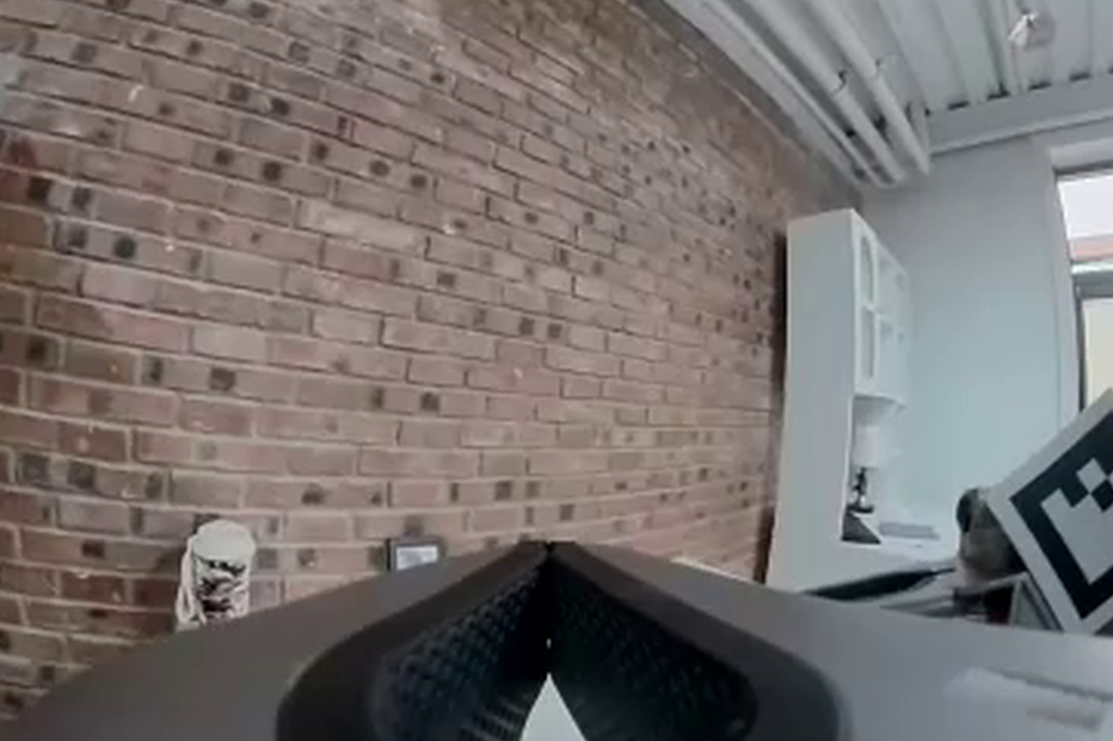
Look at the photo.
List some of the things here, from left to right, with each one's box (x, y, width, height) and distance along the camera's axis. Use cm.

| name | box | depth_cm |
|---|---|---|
| white cabinet | [769, 209, 144, 378] | 134.1 |
| white shelf cabinet | [790, 212, 120, 191] | 141.4 |

